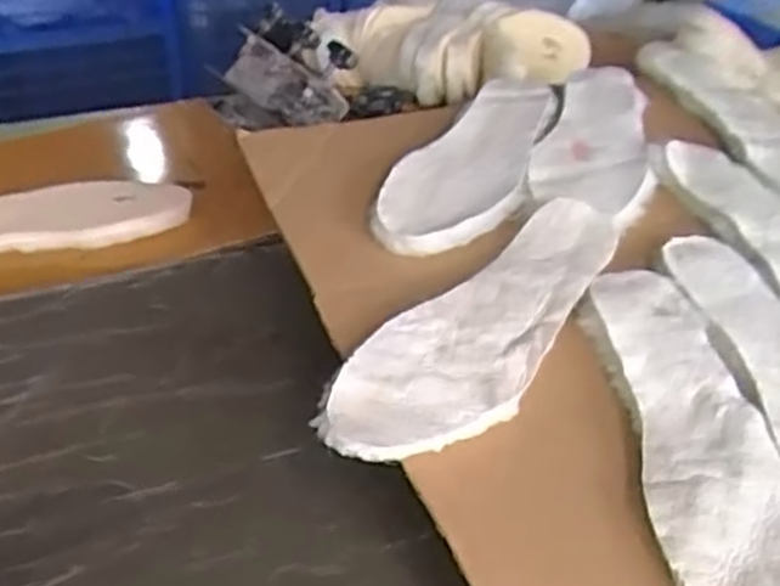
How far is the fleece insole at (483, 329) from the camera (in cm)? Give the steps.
Endpoints: (328, 446), (618, 230)
Actual size ~ 23.9 cm
Apparent size = sqrt((618 - 328)**2 + (446 - 230)**2) = 362 px
Focal length ~ 840 px
Depth = focal length * actual size / apparent size = 840 * 23.9 / 362 = 55.5 cm
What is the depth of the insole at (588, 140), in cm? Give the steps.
Endpoints: (604, 66), (604, 212)
Actual size ~ 12.9 cm
Apparent size = 212 - 66 = 146 px
Depth = focal length * actual size / apparent size = 840 * 12.9 / 146 = 74.2 cm
